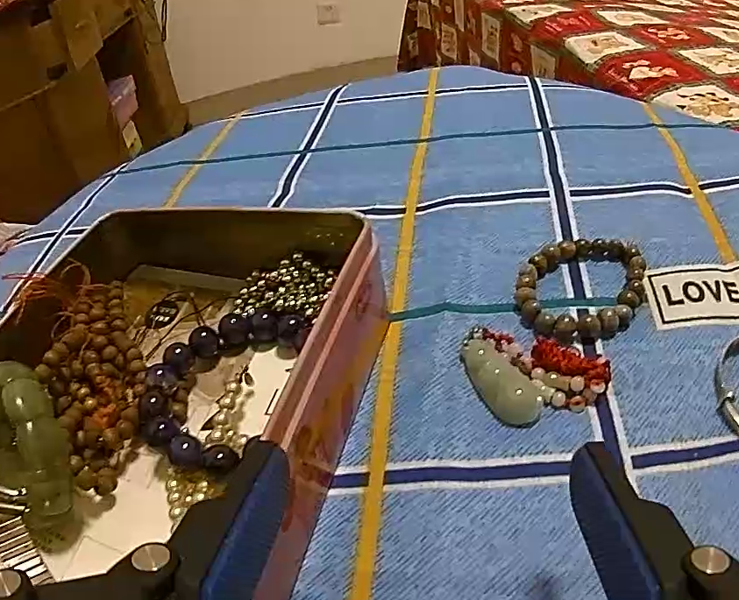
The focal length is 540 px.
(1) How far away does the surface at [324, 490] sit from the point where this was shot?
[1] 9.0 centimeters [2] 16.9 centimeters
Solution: 2
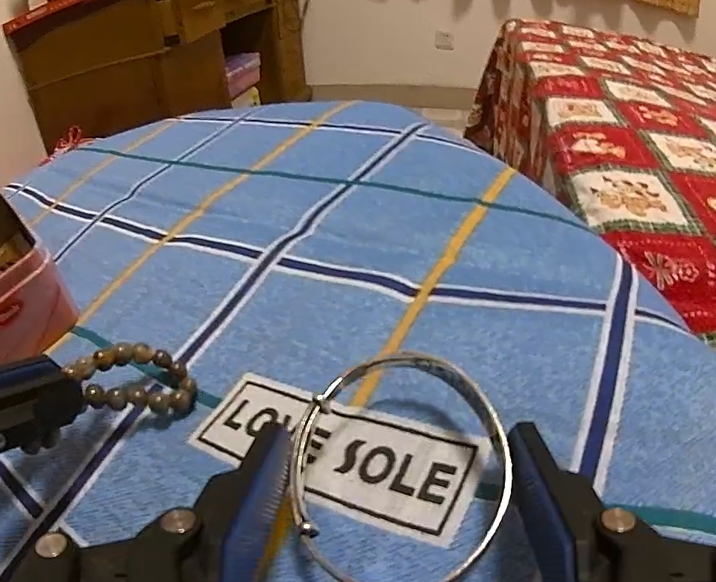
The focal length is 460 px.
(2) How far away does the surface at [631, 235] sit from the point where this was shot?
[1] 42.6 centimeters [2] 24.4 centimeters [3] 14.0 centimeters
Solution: 2
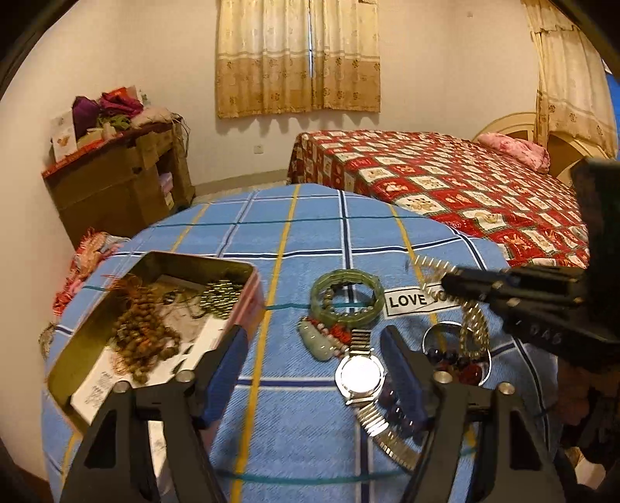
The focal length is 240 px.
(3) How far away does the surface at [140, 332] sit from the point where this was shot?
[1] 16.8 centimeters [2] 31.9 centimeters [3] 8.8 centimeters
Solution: 1
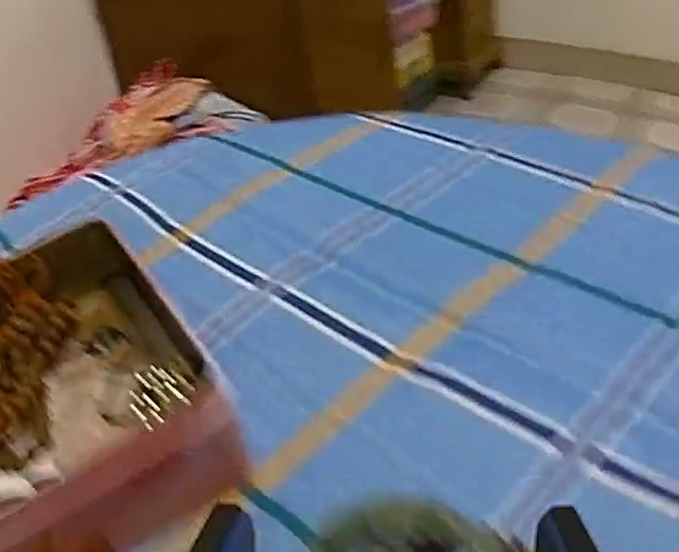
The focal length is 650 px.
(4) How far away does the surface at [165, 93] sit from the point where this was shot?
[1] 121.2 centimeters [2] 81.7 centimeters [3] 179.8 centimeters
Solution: 1
